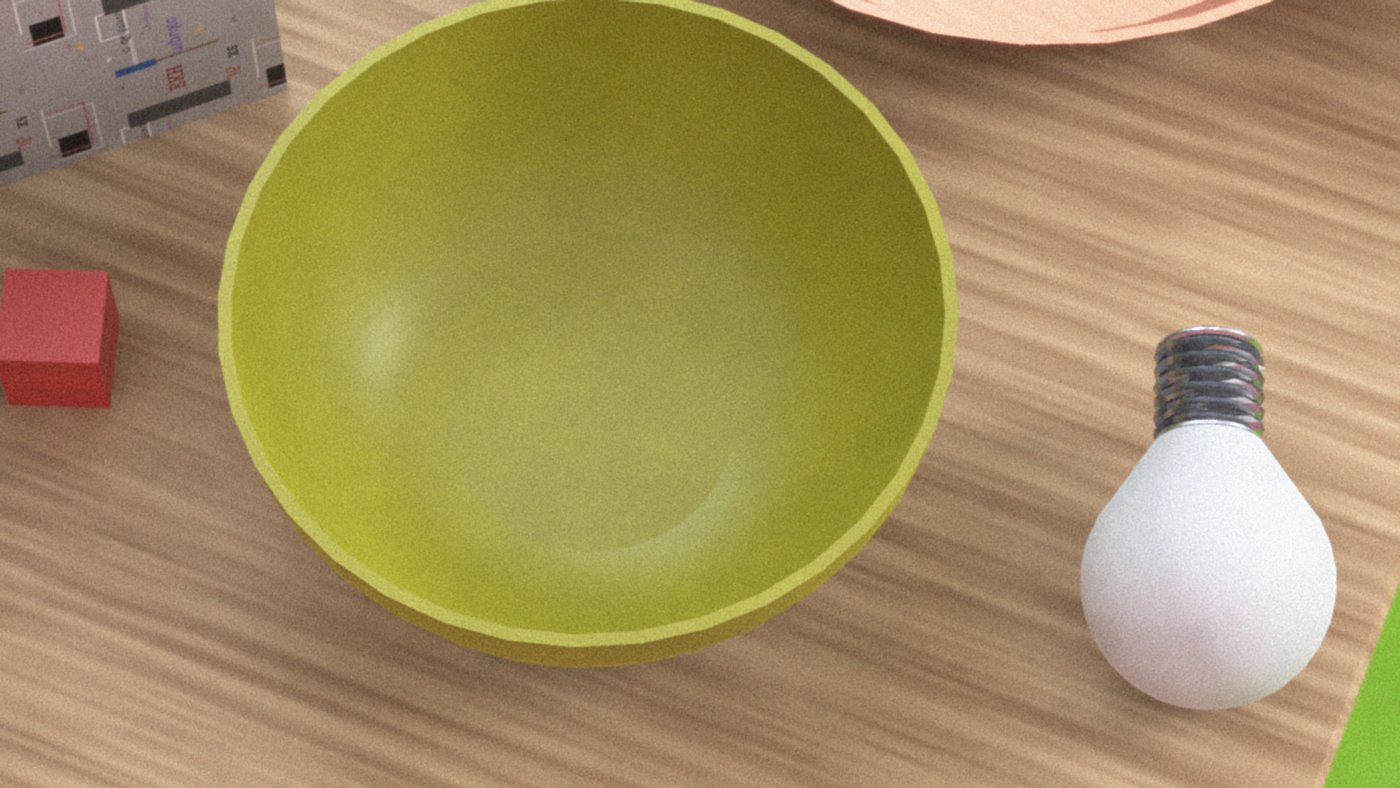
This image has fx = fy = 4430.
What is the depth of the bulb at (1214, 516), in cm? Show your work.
Actual span ≈ 5.1 cm
Edges: (1081, 562), (1296, 488)
Apparent span = √((1296 - 1081)² + (562 - 488)²) = 227 px
Depth = focal length × actual span / apparent span = 4430 × 5.1 / 227 = 99.5 cm
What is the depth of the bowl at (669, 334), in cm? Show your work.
Actual span ≈ 16.5 cm
Edges: (218, 334), (956, 334)
Apparent span = 956 - 218 = 738 px
Depth = focal length × actual span / apparent span = 4430 × 16.5 / 738 = 99.0 cm
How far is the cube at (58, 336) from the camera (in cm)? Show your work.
Actual span ≈ 3.3 cm
Edges: (56, 406), (61, 270)
Apparent span = √((61 - 56)² + (406 - 270)²) = 136 px
Depth = focal length × actual span / apparent span = 4430 × 3.3 / 136 = 107.5 cm
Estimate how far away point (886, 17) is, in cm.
105.3
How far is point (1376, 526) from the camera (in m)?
1.045
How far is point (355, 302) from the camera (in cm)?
104.7
